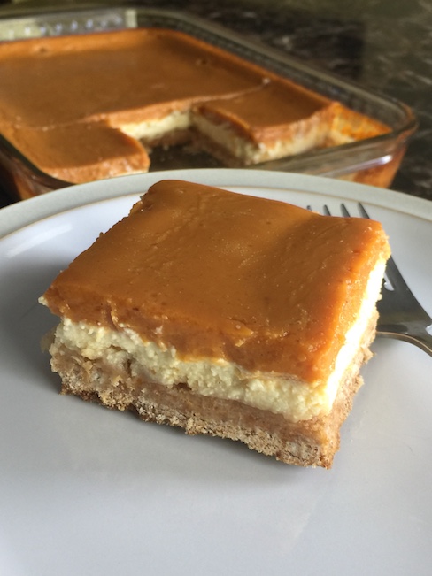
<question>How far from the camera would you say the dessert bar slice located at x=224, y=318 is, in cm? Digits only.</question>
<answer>22.2</answer>
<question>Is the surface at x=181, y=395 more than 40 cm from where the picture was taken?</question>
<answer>no</answer>
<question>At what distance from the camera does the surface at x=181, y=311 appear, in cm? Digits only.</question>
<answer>22.4</answer>
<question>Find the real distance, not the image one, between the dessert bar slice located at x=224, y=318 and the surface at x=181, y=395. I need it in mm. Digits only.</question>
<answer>26</answer>
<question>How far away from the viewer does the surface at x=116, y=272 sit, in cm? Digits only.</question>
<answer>23.3</answer>
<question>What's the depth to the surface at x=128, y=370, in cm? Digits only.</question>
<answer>24.2</answer>
